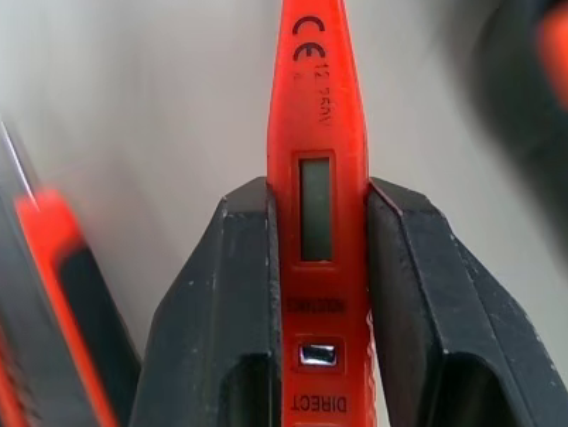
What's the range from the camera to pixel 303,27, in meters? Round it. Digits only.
0.09
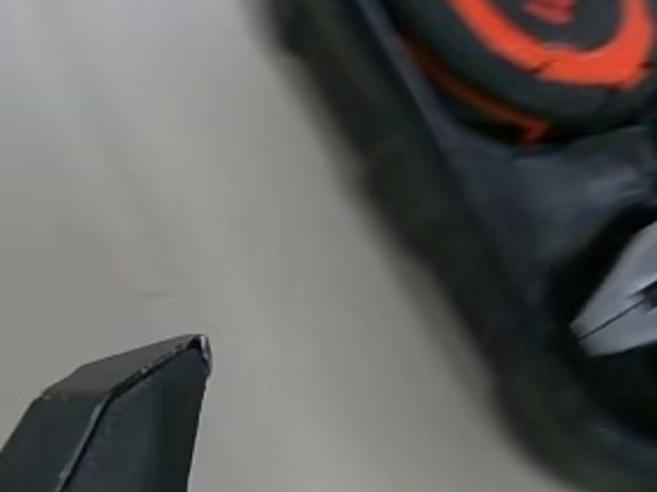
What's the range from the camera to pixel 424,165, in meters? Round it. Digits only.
0.15
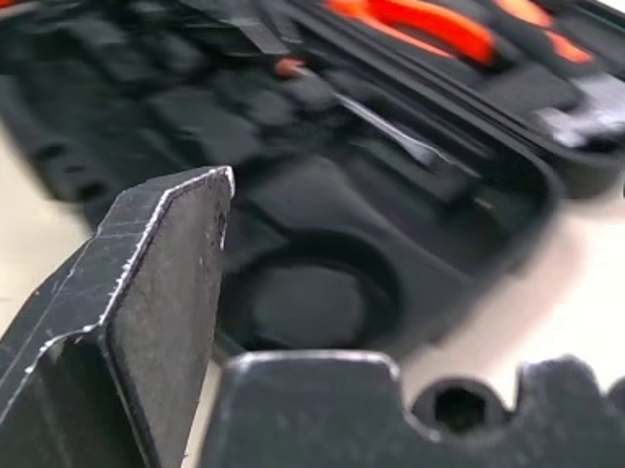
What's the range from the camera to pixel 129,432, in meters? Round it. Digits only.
0.07
